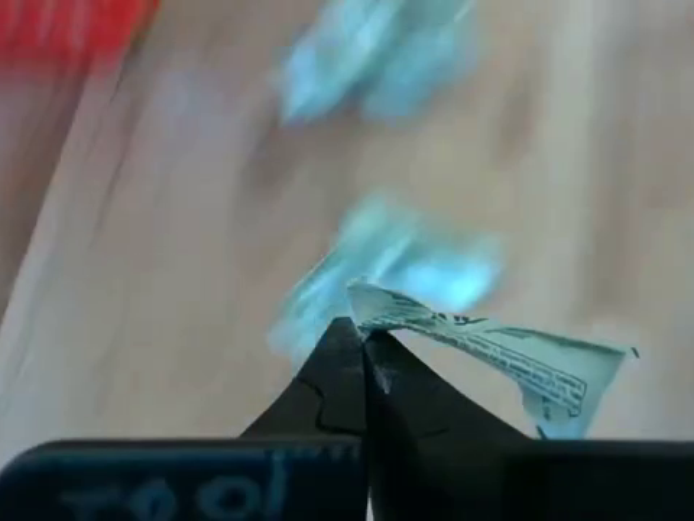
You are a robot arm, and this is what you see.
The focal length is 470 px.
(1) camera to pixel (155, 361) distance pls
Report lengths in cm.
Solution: 13.6
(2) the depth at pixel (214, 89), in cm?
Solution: 15.0
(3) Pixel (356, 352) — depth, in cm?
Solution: 8.8
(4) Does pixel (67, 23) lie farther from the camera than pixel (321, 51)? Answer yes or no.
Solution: no
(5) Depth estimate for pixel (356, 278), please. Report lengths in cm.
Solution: 16.2
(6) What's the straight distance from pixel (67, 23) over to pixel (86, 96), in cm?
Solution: 2.2
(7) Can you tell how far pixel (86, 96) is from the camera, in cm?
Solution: 13.6
